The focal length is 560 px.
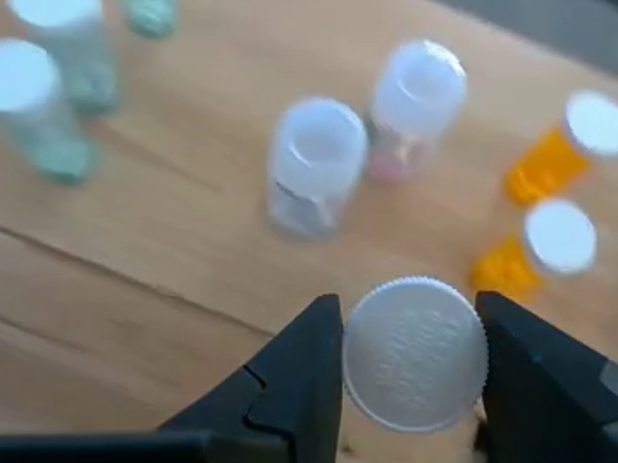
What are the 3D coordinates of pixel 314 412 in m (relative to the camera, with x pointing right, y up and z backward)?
(0.001, -0.023, -0.072)

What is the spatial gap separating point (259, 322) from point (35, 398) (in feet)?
0.63

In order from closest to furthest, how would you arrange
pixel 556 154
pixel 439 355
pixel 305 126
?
pixel 439 355, pixel 305 126, pixel 556 154

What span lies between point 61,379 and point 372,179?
0.23 meters

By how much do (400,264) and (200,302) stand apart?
0.278ft

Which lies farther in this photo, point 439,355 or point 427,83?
point 427,83

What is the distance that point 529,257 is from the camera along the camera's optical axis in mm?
187

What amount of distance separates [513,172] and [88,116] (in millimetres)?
191

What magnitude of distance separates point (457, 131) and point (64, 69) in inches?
6.75

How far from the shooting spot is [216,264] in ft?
0.76

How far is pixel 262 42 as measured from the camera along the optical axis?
27.2 cm

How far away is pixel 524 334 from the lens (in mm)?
82

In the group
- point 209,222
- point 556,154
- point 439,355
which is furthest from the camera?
point 209,222

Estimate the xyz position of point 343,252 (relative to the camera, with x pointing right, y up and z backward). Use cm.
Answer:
(1.5, -0.9, -24.0)

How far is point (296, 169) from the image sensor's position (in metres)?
0.19

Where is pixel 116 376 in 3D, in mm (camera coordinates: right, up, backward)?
(-116, -88, -352)

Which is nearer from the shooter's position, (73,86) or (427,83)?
(427,83)

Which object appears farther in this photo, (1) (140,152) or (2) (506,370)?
(1) (140,152)

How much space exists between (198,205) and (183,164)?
0.02 metres

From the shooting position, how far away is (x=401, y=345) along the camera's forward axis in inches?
3.65

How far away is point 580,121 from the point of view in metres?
0.20

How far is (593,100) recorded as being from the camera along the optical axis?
0.675 ft

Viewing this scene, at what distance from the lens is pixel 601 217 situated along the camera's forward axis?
25.9 centimetres
